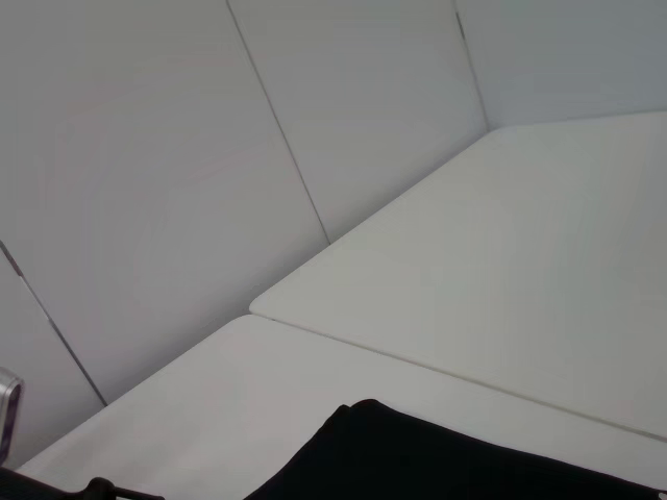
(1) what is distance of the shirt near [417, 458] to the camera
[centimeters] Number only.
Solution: 47.1
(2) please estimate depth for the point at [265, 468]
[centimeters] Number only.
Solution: 53.3
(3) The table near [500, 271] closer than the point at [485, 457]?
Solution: No
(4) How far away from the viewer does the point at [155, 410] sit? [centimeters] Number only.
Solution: 69.6
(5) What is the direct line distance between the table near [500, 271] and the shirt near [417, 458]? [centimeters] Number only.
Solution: 27.0
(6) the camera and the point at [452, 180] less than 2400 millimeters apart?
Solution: Yes
